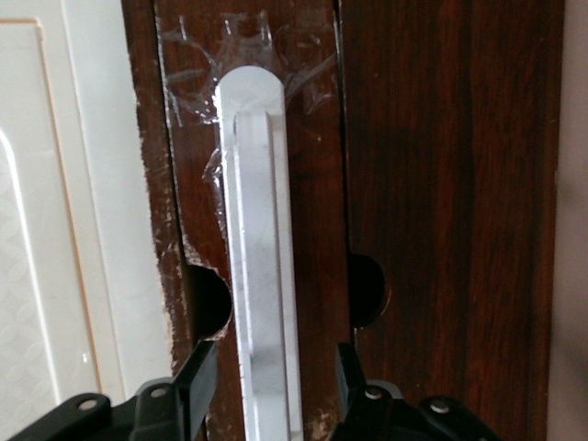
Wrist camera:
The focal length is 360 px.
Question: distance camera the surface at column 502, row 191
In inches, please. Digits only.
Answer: 7.2

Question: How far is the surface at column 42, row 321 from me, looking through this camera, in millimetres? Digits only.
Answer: 184

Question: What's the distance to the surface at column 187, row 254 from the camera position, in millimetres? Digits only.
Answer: 171

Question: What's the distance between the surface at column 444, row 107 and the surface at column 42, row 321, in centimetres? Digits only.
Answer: 23.1

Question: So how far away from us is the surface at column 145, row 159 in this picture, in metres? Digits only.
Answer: 0.162

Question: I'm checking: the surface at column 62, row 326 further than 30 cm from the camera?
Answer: no

